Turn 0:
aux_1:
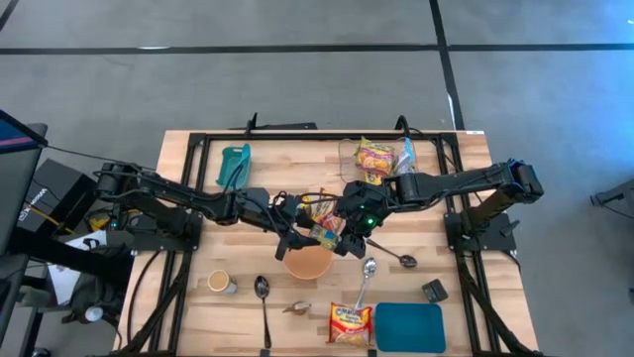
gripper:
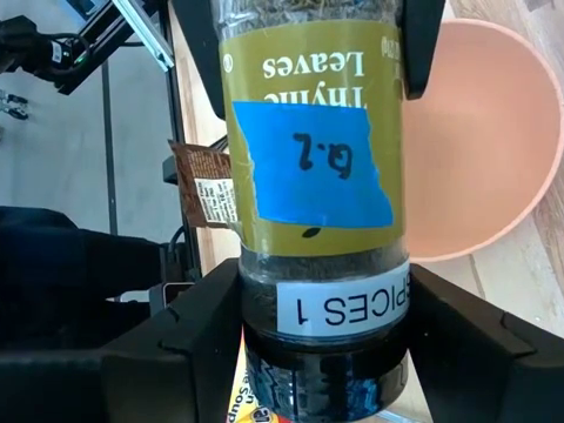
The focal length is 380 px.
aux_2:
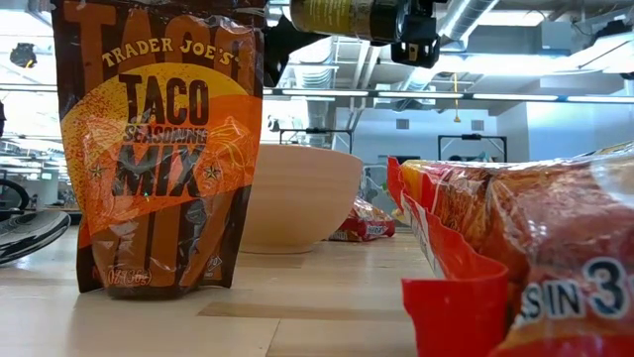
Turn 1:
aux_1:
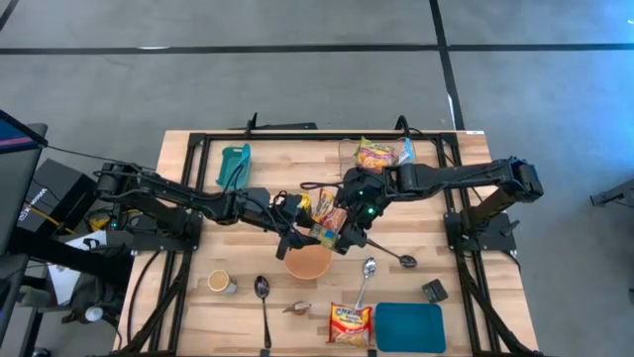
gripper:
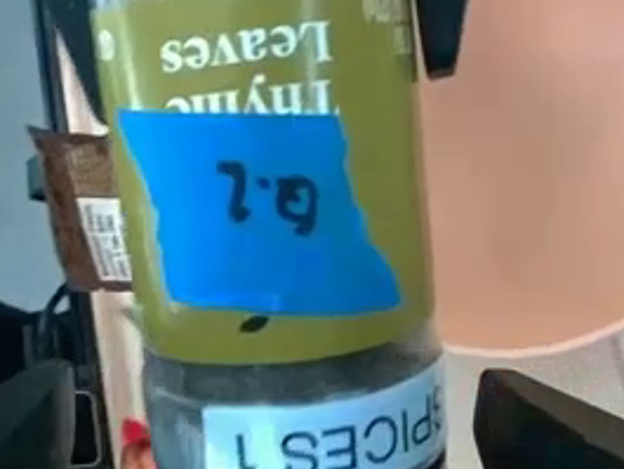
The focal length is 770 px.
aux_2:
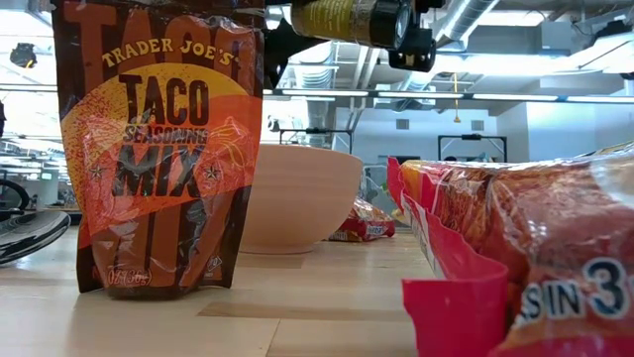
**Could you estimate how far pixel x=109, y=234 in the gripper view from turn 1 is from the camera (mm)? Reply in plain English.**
Pixel x=109, y=234 in the gripper view from turn 1 appears at a camera distance of 308 mm.

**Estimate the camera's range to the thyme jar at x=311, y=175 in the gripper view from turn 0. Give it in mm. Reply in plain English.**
The thyme jar at x=311, y=175 in the gripper view from turn 0 has a depth from the camera of 74 mm.

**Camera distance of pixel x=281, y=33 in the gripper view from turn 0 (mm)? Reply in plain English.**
Pixel x=281, y=33 in the gripper view from turn 0 sits 70 mm from the camera.

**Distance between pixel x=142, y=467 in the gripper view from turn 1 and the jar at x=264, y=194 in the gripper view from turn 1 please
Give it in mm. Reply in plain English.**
Measured in 3D, the distance from pixel x=142, y=467 in the gripper view from turn 1 to the jar at x=264, y=194 in the gripper view from turn 1 is 302 mm.

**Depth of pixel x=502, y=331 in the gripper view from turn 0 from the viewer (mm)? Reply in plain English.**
Seen from the camera, pixel x=502, y=331 in the gripper view from turn 0 lies at a depth of 64 mm.

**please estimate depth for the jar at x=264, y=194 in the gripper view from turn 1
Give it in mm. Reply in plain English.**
The photo places the jar at x=264, y=194 in the gripper view from turn 1 at a depth of 90 mm.

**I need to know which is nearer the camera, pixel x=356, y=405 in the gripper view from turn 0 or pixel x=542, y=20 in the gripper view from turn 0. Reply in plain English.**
Comparing pixel x=356, y=405 in the gripper view from turn 0 and pixel x=542, y=20 in the gripper view from turn 0, the smaller distance from the camera belongs to pixel x=356, y=405 in the gripper view from turn 0.

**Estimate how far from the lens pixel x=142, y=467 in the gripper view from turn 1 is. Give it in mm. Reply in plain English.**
The distance between the lens and pixel x=142, y=467 in the gripper view from turn 1 is 357 mm.

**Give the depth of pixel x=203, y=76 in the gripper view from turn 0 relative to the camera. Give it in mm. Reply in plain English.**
Along the camera's viewing axis, pixel x=203, y=76 in the gripper view from turn 0 is 94 mm out.

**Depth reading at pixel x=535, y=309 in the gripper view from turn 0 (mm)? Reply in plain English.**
Relative to the camera, pixel x=535, y=309 in the gripper view from turn 0 sits at a depth of 244 mm.

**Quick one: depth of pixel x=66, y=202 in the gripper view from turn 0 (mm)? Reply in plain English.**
Pixel x=66, y=202 in the gripper view from turn 0 lies at roughly 2381 mm from the camera.

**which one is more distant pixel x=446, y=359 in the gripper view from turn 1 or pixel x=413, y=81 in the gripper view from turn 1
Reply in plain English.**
Of pixel x=446, y=359 in the gripper view from turn 1 and pixel x=413, y=81 in the gripper view from turn 1, the one farther from the camera is pixel x=446, y=359 in the gripper view from turn 1.

